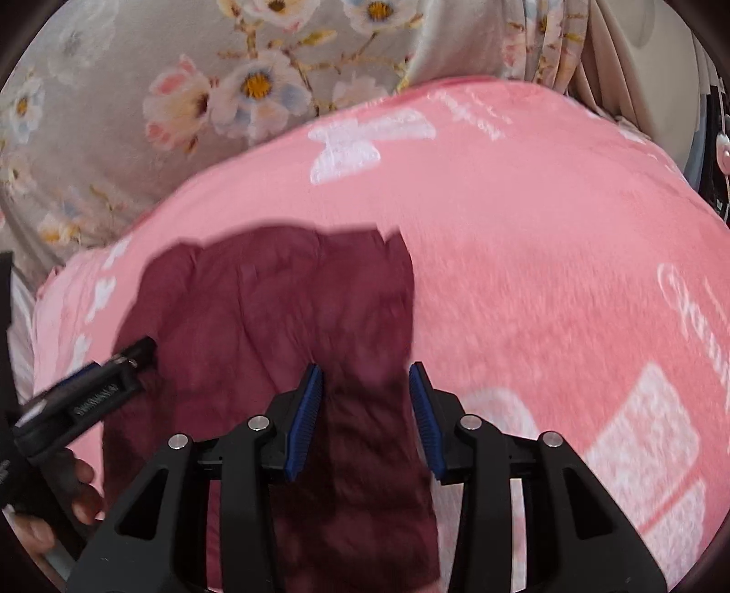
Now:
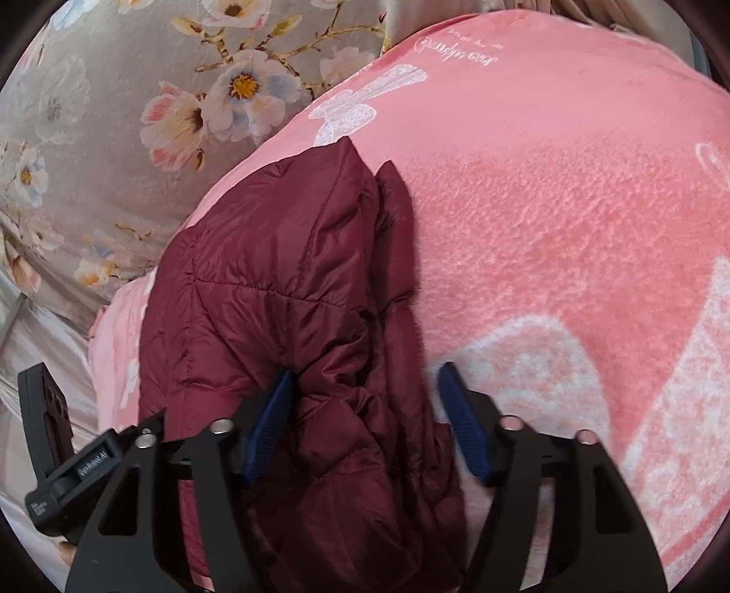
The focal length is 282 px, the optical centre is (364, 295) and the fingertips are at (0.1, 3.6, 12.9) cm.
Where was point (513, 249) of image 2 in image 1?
[491, 336]
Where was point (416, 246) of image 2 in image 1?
[413, 317]
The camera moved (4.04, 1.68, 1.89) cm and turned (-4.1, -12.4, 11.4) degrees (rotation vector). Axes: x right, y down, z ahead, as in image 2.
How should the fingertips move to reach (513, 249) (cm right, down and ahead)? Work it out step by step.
Same point in image 1: (491, 336)
Lens distortion: noticeable, but triangulation still works here
Corrected for the turn = (491, 336) rotated by (4.1, 12.4, -11.4) degrees = (577, 284)
Disparity in x = 577 - 513 = 64 px
Pixels from centre = 577 - 364 = 213 px
Depth = (focal length × move right - pixels from centre × move ahead) / disparity = (282 × 4.04 - 213 × 1.89) / 64 = (1139.28 - 402.57) / 64 = 736.71 / 64 = 11.5 cm
Right of the camera ≈ 6.8 cm
Down from the camera ≈ -2.1 cm
From the fingertips = (right, down, depth) - fingertips = (6.8, -2.1, 11.5) - (0.1, 3.6, 12.9) = (6.7, -5.7, -1.4) cm
Would closing now pinch that exact spot? no
